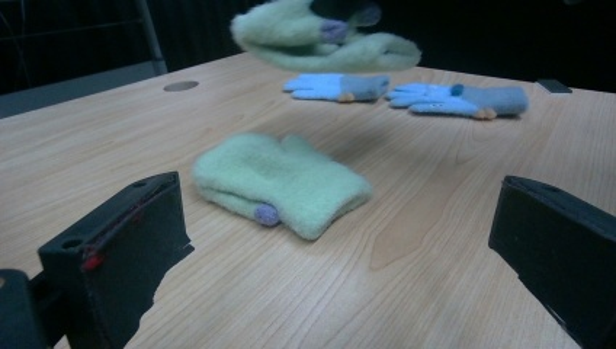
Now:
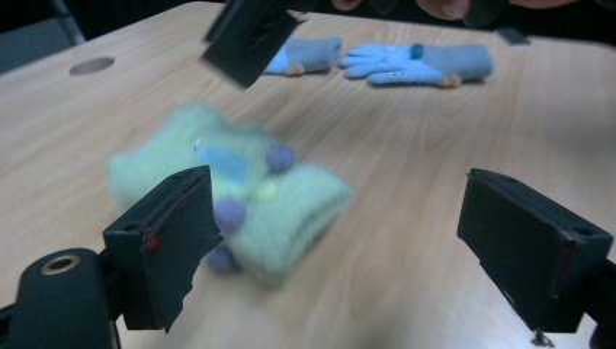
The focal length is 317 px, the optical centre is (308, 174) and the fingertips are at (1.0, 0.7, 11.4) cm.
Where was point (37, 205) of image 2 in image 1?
[129, 171]
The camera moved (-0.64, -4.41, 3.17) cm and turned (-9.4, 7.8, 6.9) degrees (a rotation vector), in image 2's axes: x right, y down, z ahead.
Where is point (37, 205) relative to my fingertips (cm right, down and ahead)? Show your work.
Same point in image 1: (129, 171)
Lens distortion: small
With the camera's turn undone = (129, 171) rotated by (9.4, -7.8, -6.9) degrees = (63, 143)
Parallax in y = 143 − 205 = -62 px
Pixels from centre = 143 − 174 = -31 px
Depth = (focal length × move down − pixels from centre × move ahead) ÷ parallax = (317 × (-4.41) − (-31) × 3.17) ÷ (-62) = (-1397.97 − (-98.27)) ÷ (-62) = -1299.7 ÷ (-62) = 21.0 cm
Right of the camera ≈ -18.2 cm
Down from the camera ≈ 2.1 cm
Offset = (right, down, depth) − fingertips = (-18.2, 2.1, 21.0) − (1.0, 0.7, 11.4) = (-19.2, 1.4, 9.6) cm
Between the fingers? no
